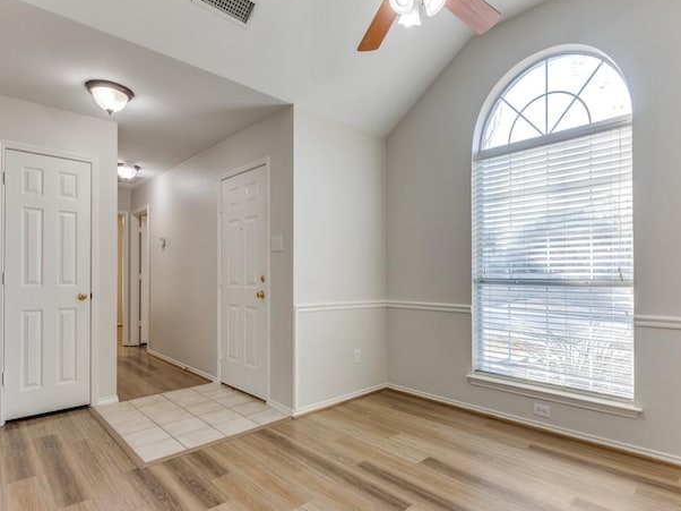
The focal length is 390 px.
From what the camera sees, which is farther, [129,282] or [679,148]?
[129,282]

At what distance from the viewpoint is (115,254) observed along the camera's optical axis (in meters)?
3.73

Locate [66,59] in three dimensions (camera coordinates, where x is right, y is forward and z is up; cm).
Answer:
(-184, 267, 131)

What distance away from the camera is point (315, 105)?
11.3 ft

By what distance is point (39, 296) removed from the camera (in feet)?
10.8

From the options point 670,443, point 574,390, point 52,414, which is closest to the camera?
point 670,443

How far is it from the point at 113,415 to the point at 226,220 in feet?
6.68

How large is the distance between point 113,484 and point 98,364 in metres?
1.64

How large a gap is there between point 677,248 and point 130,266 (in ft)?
22.2

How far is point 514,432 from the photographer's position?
2.91 metres

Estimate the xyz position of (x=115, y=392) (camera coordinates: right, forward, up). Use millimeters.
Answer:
(-2080, 3668, -1269)

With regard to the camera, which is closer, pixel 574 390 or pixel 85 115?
pixel 574 390

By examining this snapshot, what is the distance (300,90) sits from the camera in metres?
3.25

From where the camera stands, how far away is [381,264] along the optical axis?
4.09m

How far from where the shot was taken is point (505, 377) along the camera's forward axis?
10.4ft

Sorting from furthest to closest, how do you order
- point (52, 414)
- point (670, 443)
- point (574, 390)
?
point (52, 414) > point (574, 390) > point (670, 443)

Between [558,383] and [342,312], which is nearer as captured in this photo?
[558,383]

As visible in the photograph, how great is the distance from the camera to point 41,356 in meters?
3.31

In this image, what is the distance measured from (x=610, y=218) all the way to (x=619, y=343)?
0.85m

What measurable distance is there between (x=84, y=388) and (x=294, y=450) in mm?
2137

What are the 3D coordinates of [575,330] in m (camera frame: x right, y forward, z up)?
(1.70, 2.84, -0.54)

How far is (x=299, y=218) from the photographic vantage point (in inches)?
132

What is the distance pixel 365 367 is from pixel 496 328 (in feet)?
4.27
